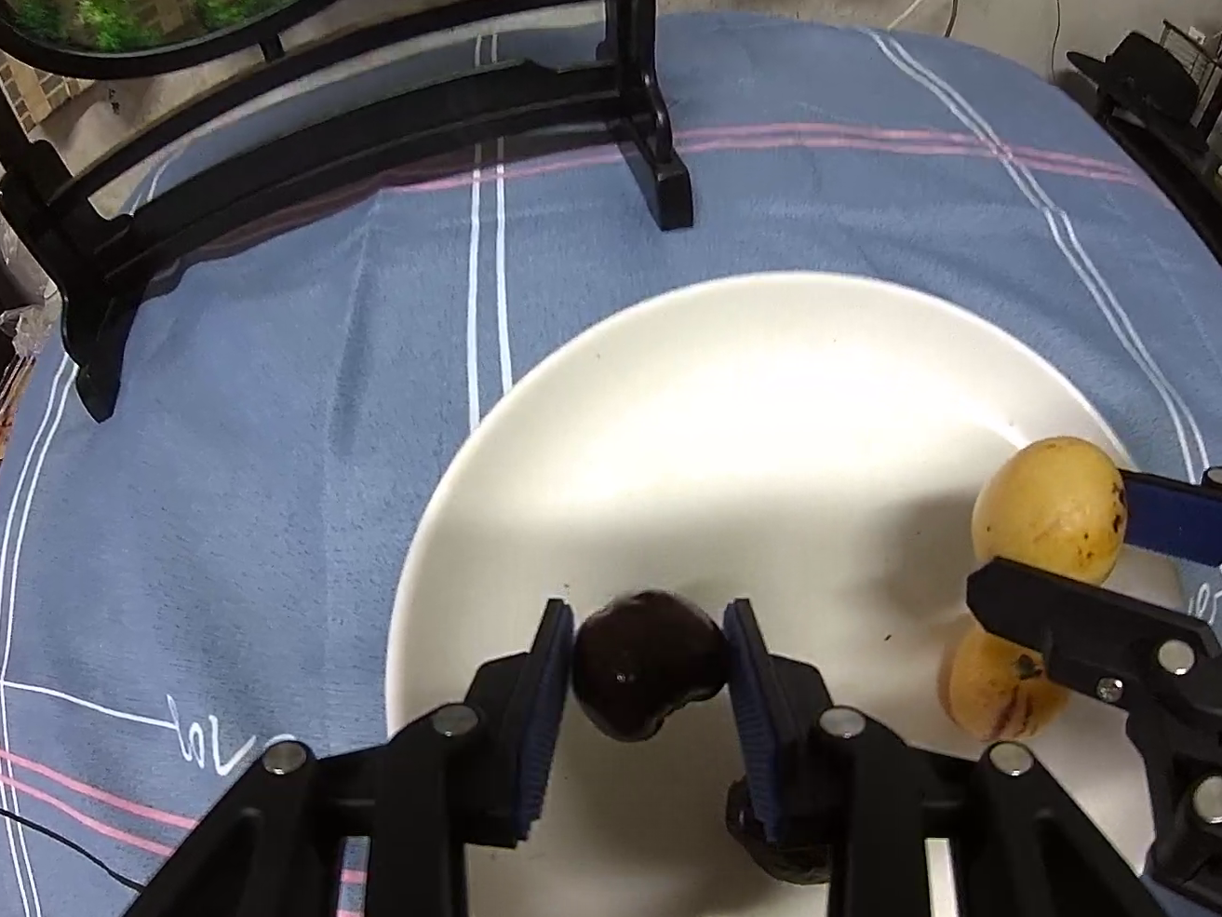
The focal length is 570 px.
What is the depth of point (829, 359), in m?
0.19
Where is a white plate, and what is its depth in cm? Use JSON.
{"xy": [792, 442], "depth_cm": 18.3}
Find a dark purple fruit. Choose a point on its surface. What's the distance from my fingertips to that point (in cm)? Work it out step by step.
Where the fingertips would meet: pixel (643, 616), depth ~ 13.1 cm
Dark purple fruit: pixel (647, 656), depth ~ 10.5 cm
Ahead = object depth - fingertip depth = 10.5 - 13.1 = -2.6 cm
Right of the fingertips ~ 0.1 cm
Down from the fingertips ~ 0.1 cm
Total distance = sqrt(ahead**2 + right**2 + down**2) = sqrt((-2.6)**2 + 0.1**2 + 0.1**2) = 2.6 cm
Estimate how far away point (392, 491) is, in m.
0.18
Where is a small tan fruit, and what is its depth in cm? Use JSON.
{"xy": [1051, 509], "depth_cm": 8.9}
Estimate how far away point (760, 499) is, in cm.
17.6
